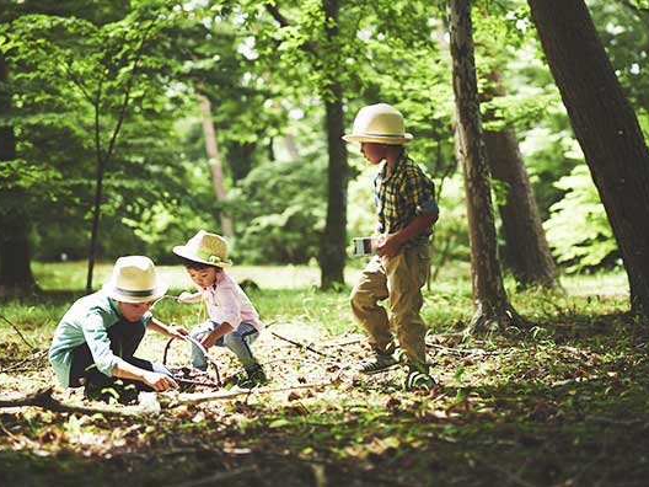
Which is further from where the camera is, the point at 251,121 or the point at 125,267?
the point at 251,121

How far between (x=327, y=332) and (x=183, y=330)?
8.15ft

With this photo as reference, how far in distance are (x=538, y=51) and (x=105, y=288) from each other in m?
7.32

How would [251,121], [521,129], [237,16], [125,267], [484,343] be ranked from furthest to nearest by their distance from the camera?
1. [521,129]
2. [251,121]
3. [237,16]
4. [484,343]
5. [125,267]

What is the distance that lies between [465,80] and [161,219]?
69.7 ft

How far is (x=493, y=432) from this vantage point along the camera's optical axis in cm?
369

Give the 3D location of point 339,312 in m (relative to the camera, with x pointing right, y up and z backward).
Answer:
(0.19, -0.85, -8.89)

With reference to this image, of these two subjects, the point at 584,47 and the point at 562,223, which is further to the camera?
the point at 562,223

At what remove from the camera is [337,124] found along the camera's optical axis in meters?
12.9

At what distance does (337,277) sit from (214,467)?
963 centimetres

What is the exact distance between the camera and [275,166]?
86.1ft

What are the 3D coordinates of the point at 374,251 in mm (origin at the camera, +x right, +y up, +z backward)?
(352, -56, -5150)

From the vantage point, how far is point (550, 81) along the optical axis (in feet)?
55.0

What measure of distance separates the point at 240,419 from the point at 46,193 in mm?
8835

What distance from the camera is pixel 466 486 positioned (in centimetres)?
300

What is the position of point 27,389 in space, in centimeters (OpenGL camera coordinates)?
(-219, -107, -543)

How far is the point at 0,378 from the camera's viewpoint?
5.81 metres

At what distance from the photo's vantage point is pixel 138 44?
31.8 feet

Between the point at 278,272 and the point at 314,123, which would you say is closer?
the point at 278,272

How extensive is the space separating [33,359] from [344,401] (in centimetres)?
336

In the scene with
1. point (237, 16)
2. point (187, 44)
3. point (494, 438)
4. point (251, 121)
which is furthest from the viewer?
point (251, 121)

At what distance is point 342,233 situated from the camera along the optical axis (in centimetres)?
1293

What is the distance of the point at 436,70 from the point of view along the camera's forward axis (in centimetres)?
1002
